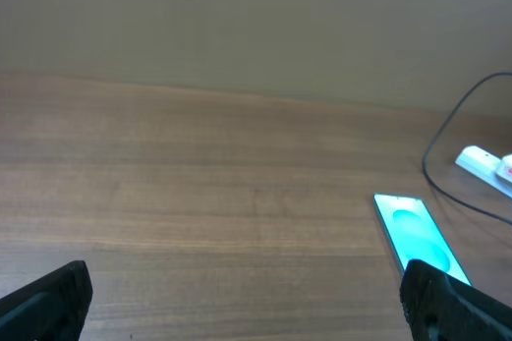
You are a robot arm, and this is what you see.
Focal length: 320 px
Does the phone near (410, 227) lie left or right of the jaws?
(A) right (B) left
A

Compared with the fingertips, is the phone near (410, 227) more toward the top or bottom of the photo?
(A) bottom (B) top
B

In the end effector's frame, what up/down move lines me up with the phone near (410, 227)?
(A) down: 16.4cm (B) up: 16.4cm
A

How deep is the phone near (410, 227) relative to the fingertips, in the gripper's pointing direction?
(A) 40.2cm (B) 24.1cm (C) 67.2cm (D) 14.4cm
B

